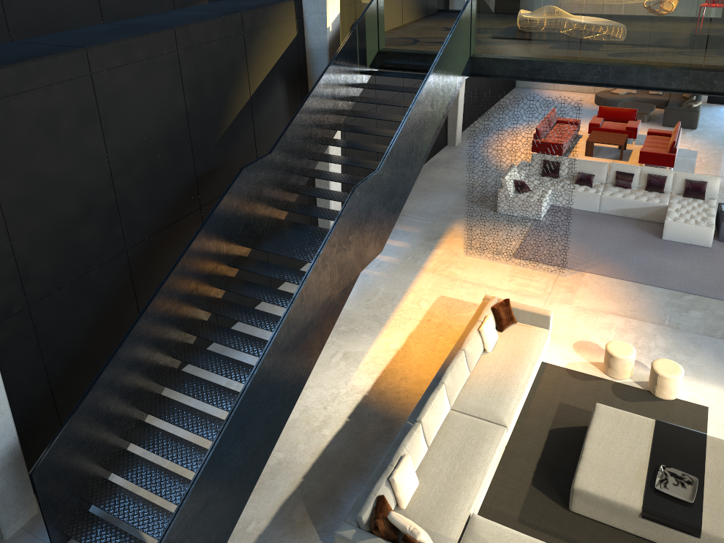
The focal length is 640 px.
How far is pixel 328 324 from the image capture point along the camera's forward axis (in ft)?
26.0

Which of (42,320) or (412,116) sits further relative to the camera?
(412,116)

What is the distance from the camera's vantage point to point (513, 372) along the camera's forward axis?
884 centimetres

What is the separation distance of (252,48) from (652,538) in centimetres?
802

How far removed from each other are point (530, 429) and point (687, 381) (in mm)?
2482

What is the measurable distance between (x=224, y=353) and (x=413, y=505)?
13.6 ft

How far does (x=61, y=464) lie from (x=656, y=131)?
1560 cm

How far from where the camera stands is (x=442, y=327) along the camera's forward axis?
34.3 feet

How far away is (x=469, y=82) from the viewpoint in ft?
60.6

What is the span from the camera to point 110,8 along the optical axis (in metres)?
8.56

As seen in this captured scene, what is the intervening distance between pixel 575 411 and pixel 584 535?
1846mm

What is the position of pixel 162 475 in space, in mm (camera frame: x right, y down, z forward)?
(-2198, 2219, 7476)

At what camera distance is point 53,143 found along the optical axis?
6.89 m

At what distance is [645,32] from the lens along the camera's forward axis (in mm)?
14900

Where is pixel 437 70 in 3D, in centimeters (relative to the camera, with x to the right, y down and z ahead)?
(114, -300, 931)

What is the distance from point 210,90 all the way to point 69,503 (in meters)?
5.33

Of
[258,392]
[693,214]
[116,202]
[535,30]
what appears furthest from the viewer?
[535,30]

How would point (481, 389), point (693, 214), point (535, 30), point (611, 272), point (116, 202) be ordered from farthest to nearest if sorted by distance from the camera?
point (535, 30), point (693, 214), point (611, 272), point (481, 389), point (116, 202)

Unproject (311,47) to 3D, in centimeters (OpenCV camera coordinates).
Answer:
(-88, -383, 1060)

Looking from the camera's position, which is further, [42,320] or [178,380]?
[178,380]

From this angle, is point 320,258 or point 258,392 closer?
point 258,392

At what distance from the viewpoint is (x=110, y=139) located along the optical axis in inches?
297

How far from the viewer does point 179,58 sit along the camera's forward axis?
818cm
